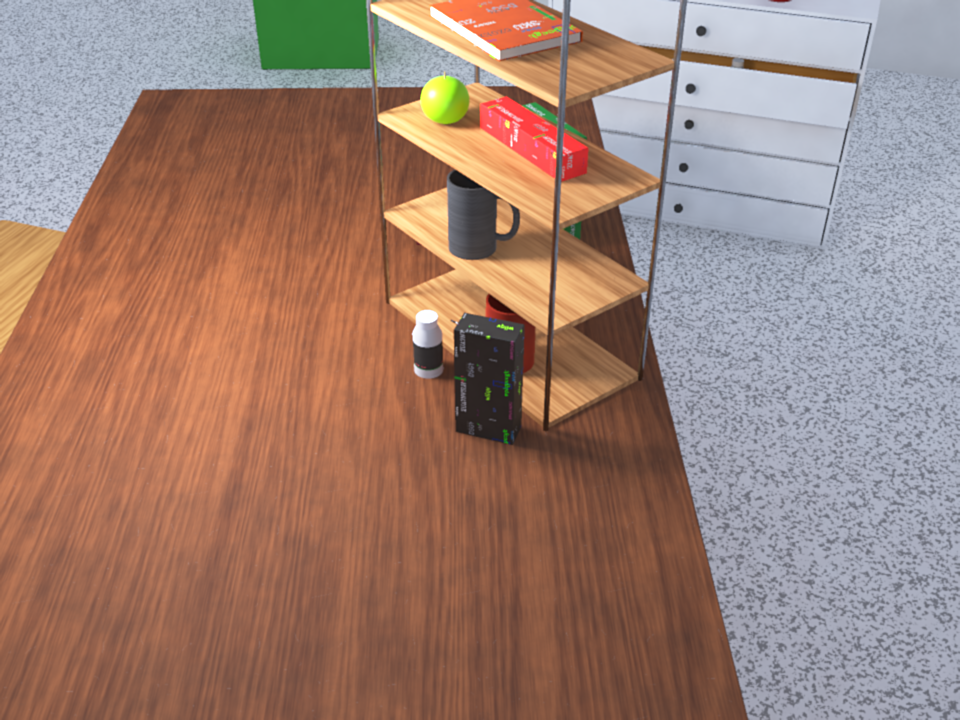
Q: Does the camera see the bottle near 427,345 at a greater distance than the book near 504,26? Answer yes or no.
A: yes
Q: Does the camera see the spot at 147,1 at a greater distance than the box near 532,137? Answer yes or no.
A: yes
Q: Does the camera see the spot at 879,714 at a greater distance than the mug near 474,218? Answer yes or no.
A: yes
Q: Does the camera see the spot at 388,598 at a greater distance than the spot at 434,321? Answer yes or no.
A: no
